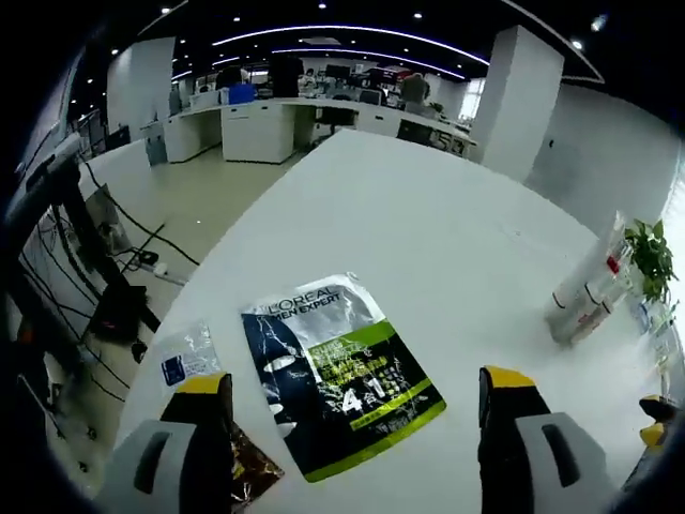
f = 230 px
lens-to-spot at pixel (272, 258) distance:
0.23 metres
the spot at pixel (278, 223) depth from viewpoint:
0.28 metres
direct distance the spot at pixel (272, 258)–the spot at pixel (451, 428):
0.24 metres
the spot at pixel (277, 337) distance from lens:
0.17 metres
the spot at pixel (529, 335)-the spot at pixel (451, 428) closer to camera:
the spot at pixel (451, 428)
the spot at pixel (277, 133) camera depth:
1.90 metres
straight-line distance the spot at pixel (277, 337) to the spot at pixel (278, 223):
0.16 metres
depth of the spot at pixel (455, 218):
0.36 metres
